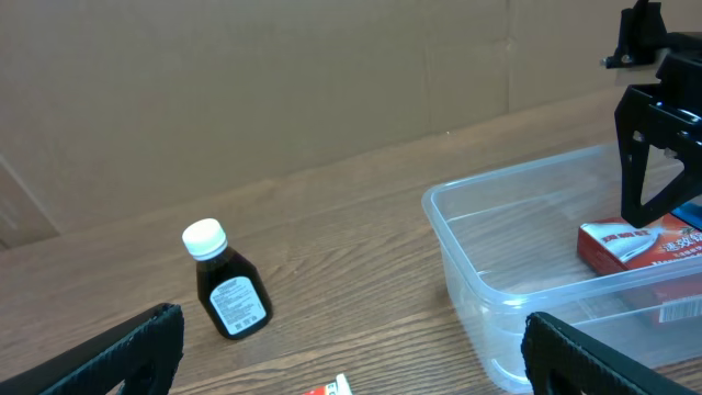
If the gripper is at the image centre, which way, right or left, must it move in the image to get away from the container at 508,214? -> left
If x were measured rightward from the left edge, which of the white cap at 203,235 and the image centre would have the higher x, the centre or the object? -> the centre
